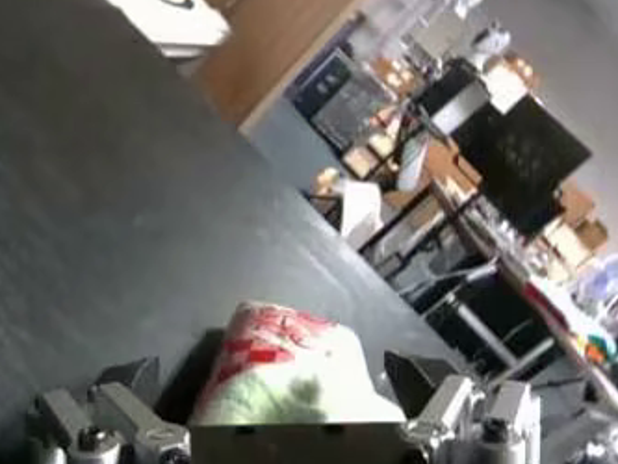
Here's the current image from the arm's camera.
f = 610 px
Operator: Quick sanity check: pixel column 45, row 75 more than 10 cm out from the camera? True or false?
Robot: True.
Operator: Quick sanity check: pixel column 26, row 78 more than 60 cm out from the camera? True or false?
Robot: False.
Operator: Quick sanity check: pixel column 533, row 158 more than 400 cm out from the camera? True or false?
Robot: False.
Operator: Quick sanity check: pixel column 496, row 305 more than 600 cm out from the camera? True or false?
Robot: False.
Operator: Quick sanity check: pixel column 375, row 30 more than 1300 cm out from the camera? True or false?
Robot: False.
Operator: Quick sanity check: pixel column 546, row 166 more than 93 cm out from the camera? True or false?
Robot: True.
